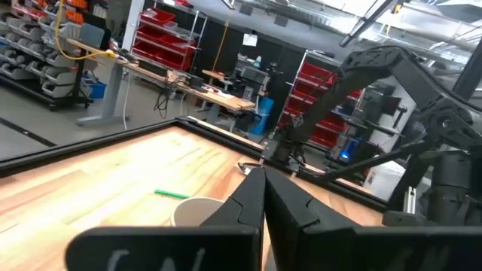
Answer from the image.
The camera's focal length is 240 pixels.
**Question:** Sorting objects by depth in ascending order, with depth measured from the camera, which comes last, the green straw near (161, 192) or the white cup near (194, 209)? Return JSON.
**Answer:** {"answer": "the green straw"}

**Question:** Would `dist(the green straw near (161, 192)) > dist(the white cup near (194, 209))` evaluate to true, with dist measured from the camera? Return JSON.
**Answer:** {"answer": "yes"}

